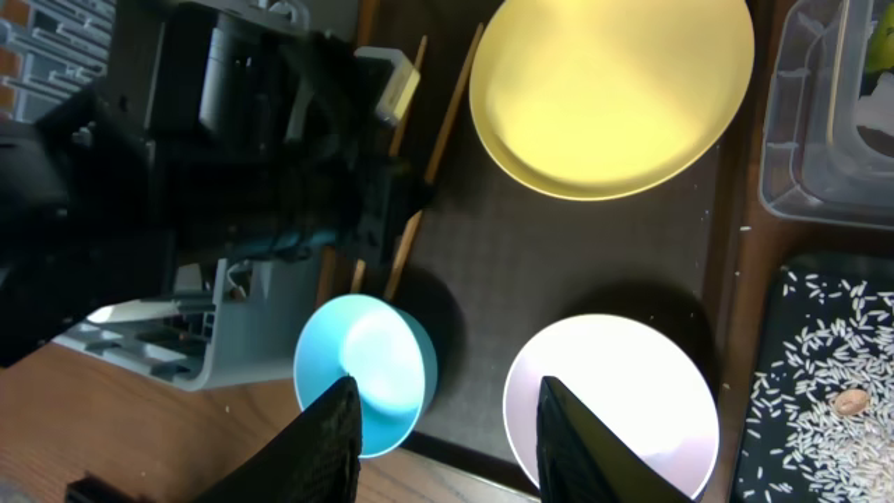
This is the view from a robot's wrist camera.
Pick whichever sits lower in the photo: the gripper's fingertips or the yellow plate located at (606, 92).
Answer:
In the photo, the gripper's fingertips appear lower than the yellow plate located at (606, 92).
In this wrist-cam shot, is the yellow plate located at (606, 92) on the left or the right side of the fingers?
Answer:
Relative to the end effector, the yellow plate falls on the right.
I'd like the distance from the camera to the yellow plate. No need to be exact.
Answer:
The range from the camera to the yellow plate is 323mm.
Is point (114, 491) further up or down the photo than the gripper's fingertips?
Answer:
Point (114, 491) is further down in the photo.
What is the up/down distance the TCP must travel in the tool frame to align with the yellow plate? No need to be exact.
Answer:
Seen from the wrist camera, the yellow plate sits off the gripper axis vertically, at 39mm up.
